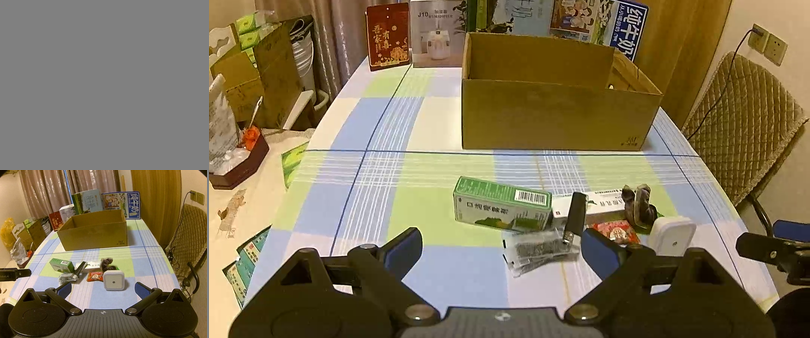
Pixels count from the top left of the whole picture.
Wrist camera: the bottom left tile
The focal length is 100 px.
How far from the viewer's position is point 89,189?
1.25 metres

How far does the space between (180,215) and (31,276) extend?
1.21 metres

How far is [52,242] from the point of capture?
631mm

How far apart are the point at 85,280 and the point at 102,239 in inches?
8.21

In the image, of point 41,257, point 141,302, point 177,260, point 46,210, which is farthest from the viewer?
point 46,210

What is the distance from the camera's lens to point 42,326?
1.42 inches

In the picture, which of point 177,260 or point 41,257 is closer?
point 41,257

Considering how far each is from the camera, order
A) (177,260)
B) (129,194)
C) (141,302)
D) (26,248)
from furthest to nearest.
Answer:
(26,248)
(177,260)
(129,194)
(141,302)

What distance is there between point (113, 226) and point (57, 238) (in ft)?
1.58

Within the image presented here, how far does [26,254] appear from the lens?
1026 millimetres

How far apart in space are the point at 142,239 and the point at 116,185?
1.29 meters

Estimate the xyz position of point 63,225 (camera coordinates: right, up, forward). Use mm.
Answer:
(-225, 193, 491)

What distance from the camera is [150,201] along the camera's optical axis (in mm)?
653

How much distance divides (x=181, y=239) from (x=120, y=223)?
2.253 feet

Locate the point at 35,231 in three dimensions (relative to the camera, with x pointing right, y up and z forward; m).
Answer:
(-1.013, 0.414, 1.148)

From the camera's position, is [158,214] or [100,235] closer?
[100,235]

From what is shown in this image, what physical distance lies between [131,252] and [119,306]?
253 millimetres

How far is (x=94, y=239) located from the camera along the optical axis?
45.6 cm

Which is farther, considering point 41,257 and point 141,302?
point 41,257

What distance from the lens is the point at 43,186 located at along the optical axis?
109.7 centimetres

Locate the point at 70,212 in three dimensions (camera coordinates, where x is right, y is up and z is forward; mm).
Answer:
(-255, 365, 661)

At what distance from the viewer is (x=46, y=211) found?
1460mm

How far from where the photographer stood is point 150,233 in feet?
1.72
